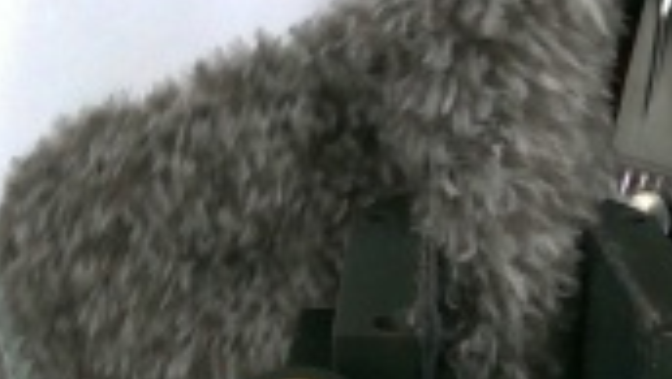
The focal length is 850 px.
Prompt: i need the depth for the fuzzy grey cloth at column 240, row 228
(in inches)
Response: About 4.3 inches

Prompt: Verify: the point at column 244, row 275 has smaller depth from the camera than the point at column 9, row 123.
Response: Yes

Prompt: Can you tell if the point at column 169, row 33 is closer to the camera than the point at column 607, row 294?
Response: No

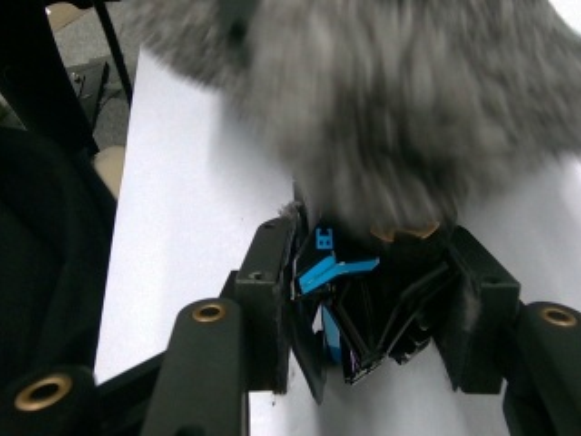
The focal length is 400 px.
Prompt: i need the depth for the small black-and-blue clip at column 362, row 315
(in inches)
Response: About 3.3 inches

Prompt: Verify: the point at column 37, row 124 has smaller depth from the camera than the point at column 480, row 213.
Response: No

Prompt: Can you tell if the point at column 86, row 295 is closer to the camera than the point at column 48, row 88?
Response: Yes

